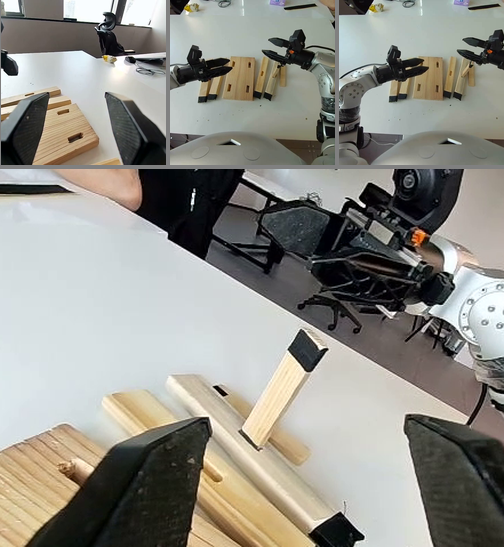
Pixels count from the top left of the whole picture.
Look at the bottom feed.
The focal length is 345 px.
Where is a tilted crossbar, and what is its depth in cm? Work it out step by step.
Position in the image: (280, 393)
Edge pixels: (270, 381), (294, 398)
Span in the image = sqrt((294 - 270)**2 + (398 - 381)**2) = 29 px
Physical span ~ 2.6 cm
Distance = focal length * physical span / span in the image = 345 * 2.6 / 29 = 30.9 cm
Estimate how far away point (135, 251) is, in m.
0.616
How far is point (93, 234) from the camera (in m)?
0.597
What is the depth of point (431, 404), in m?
0.628
